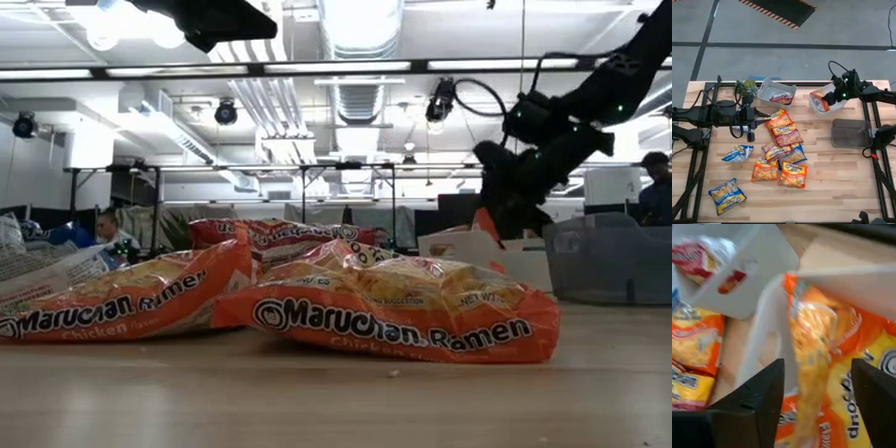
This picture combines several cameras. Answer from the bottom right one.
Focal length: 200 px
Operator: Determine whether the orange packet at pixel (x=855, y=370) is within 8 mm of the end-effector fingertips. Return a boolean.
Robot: false
